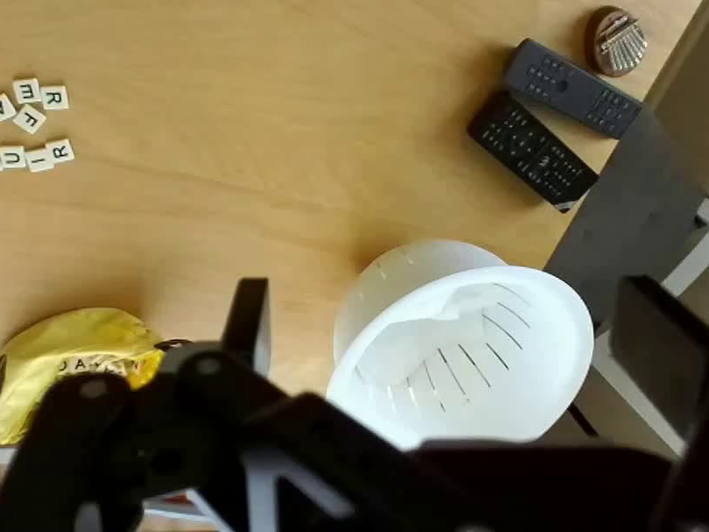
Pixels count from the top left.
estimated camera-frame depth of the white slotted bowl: 26.5 inches
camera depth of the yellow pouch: 24.0 inches
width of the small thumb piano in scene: 2.3 inches
